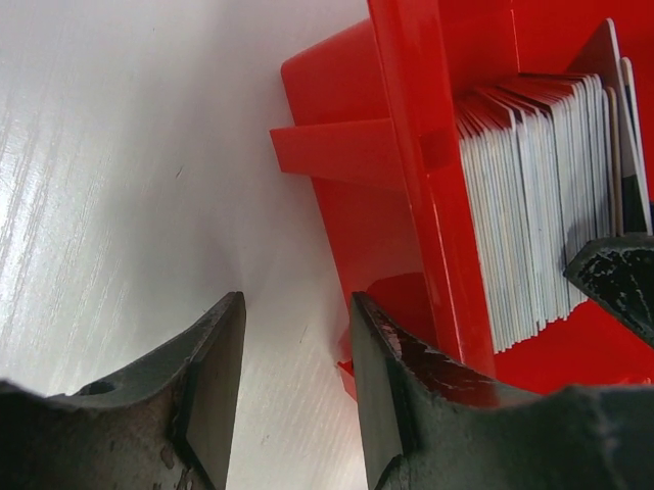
Query: Distance from the red bin at (414,153) to the spot at pixel (550,187) (centimetres)? Roughly is fine. Just the number.
Result: 4
Query: I'd like to know which is nearer the camera: the red bin at (414,153) or the spot at pixel (178,320).
Result: red bin at (414,153)
Query: Tell me the distance from the viewpoint to the spot at pixel (54,281). (in centimetres) Roughly is fine. Just the number.
Result: 12
Query: Measure how far the spot at pixel (178,320) and the spot at pixel (380,124) are from each other. (in centimetres) Roughly is fine. Just the number.
Result: 9
Query: Could you figure out which of the spot at pixel (336,420) and the spot at pixel (550,187) is farther away?
Result: spot at pixel (336,420)
Query: Quick check: how far is the spot at pixel (398,123) from the spot at pixel (336,420) (centimetres)? Roughly is fine. Just the number.
Result: 13
